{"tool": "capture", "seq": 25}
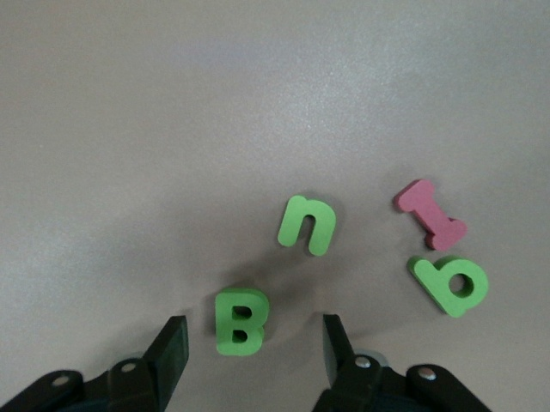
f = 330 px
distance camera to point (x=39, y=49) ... 15.2 cm
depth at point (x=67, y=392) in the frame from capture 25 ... 9.8 cm
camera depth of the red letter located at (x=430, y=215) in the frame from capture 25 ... 14.5 cm
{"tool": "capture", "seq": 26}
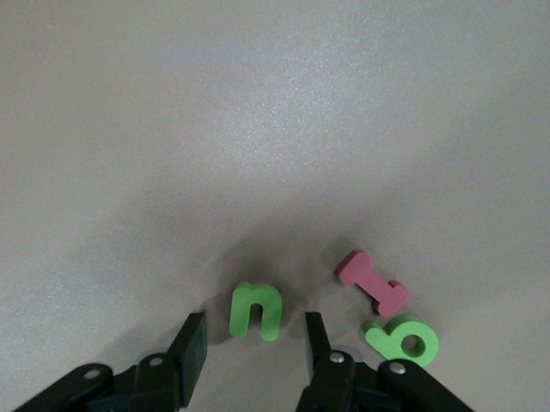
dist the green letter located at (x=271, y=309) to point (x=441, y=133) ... 11.0 cm
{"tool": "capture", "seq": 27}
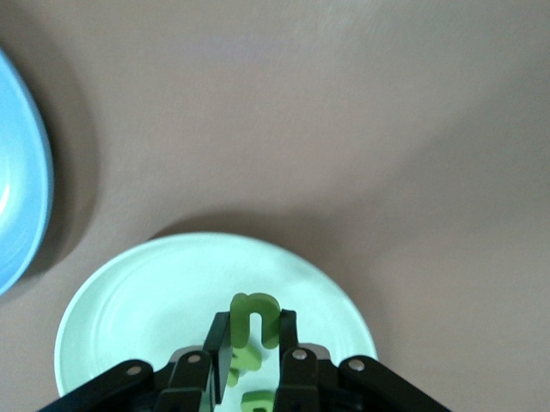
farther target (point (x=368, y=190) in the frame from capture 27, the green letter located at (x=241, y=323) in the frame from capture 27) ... point (x=368, y=190) in the frame from capture 27
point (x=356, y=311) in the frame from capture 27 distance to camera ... 18.4 cm
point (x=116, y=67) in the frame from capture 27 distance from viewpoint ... 18.7 cm
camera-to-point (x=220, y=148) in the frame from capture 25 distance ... 15.3 cm
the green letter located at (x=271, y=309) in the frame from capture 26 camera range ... 15.0 cm
